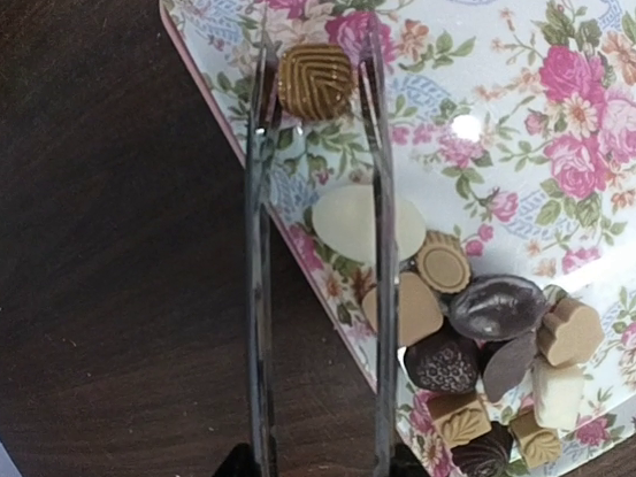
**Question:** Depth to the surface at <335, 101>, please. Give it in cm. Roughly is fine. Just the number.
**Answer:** 13

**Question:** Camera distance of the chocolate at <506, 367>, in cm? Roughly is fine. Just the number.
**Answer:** 13

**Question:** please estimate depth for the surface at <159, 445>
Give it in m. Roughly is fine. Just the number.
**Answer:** 0.19

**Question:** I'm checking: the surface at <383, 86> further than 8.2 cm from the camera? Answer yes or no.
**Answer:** Yes.

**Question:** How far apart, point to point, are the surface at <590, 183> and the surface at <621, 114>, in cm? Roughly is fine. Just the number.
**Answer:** 4

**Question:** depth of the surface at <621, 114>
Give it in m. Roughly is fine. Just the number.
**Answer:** 0.12

